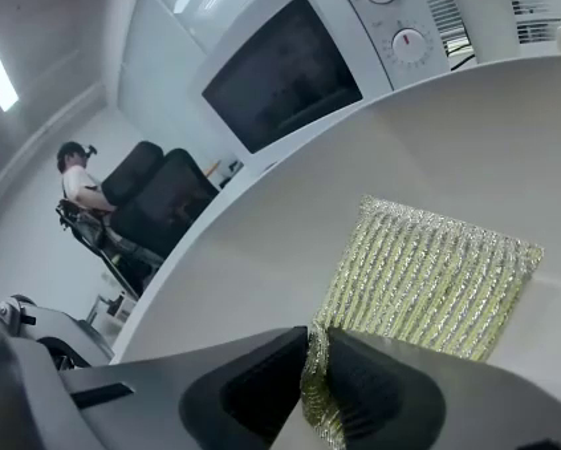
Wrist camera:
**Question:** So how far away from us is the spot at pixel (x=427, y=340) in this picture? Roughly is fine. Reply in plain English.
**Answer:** 8 cm or so.

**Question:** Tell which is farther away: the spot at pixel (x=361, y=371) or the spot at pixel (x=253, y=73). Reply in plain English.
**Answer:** The spot at pixel (x=253, y=73) lies farther out.

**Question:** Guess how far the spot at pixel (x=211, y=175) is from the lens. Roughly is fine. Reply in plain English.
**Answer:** Roughly 172 cm.

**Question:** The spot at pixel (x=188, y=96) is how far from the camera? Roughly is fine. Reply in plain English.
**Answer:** Somewhere near 38 cm.

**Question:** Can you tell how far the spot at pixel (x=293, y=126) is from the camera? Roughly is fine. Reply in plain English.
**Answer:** It's 34 cm away.

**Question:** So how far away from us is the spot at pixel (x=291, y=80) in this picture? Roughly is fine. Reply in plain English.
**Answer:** Looks like 28 cm.

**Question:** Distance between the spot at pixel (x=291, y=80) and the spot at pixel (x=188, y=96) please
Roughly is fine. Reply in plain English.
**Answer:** ~24 cm

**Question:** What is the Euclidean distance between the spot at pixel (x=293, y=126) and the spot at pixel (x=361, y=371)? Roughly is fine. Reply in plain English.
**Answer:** The distance is about 36 cm.

